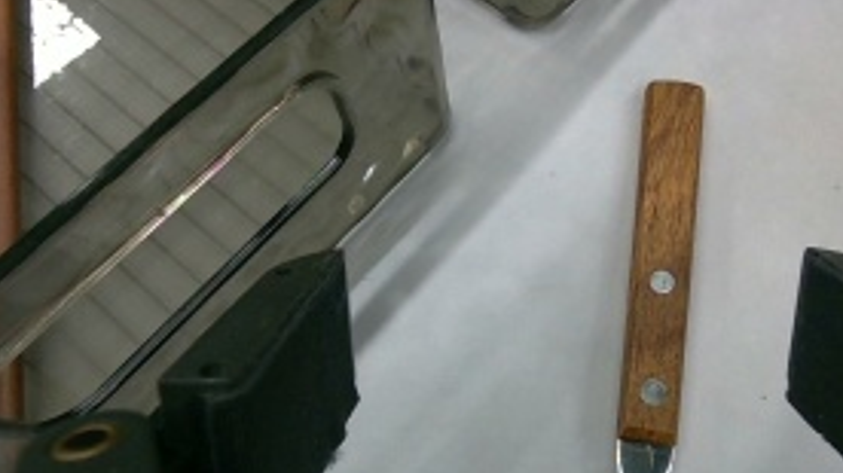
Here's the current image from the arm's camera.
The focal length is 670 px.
What gripper opening do I need for the fork handle at pixel (664, 257) (cm)?
Answer: 1.3cm
